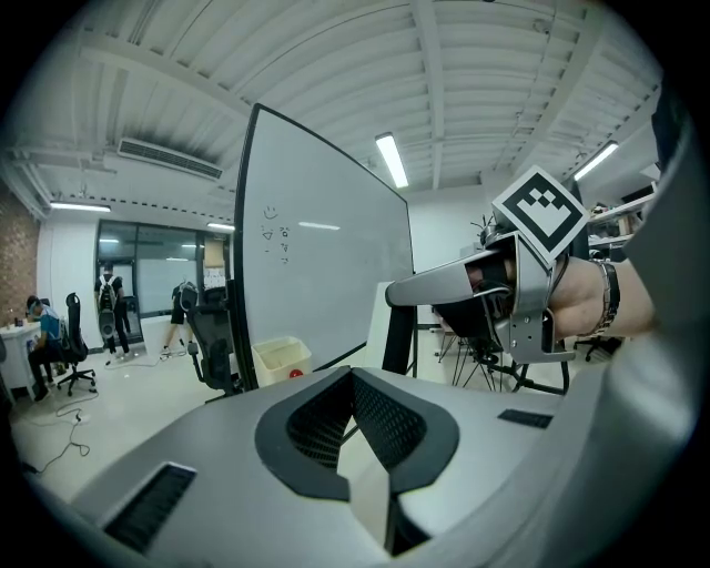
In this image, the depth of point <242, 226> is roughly 36 cm.
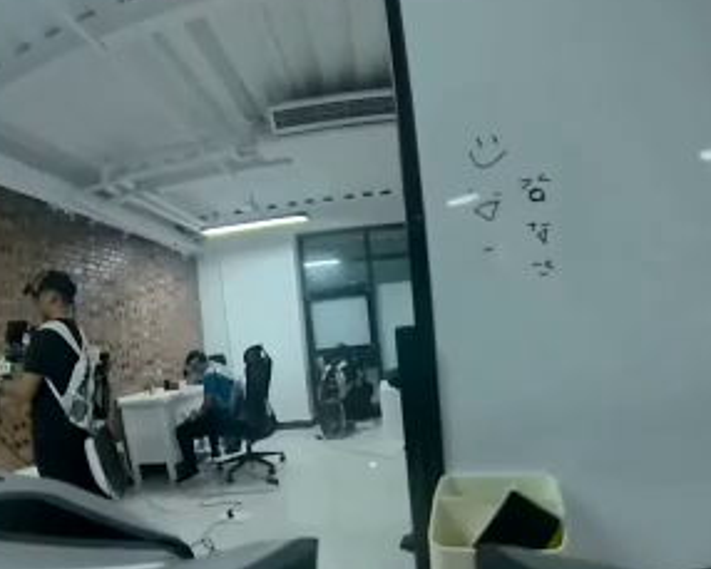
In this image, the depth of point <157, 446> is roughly 288 cm.
